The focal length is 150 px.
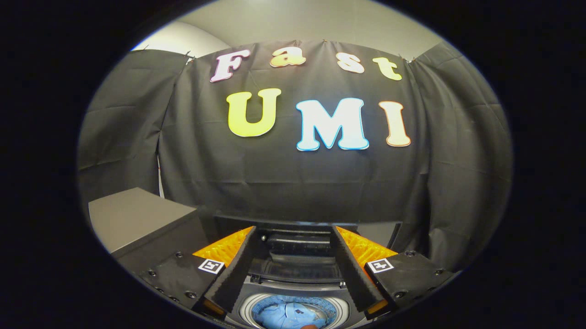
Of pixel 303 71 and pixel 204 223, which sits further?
pixel 204 223

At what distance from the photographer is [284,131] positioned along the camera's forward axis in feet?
2.415

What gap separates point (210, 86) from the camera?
0.688 meters

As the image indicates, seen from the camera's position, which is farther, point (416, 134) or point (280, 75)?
point (280, 75)

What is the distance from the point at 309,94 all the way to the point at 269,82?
10.26 inches

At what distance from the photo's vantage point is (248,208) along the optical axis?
31.00 inches

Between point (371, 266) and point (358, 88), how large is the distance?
888 mm

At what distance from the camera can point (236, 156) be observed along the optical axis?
2.515 feet

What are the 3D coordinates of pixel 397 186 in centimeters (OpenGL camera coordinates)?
(54.7, -9.5, -67.8)

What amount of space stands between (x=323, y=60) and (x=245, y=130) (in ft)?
2.277

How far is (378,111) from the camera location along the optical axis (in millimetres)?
654

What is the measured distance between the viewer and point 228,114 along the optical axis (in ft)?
2.420

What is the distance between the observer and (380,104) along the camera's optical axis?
2.129 ft

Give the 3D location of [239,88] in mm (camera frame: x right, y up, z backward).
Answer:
(-340, 565, -717)

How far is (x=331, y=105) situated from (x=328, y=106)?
14 mm

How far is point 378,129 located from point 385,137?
5.7 centimetres

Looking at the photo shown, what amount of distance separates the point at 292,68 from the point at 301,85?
16.7cm

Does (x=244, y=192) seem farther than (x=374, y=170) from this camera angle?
Yes

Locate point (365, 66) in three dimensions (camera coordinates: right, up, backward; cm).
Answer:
(43.3, 75.6, -63.5)

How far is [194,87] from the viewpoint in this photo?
656mm

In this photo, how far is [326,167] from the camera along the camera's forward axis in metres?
0.721
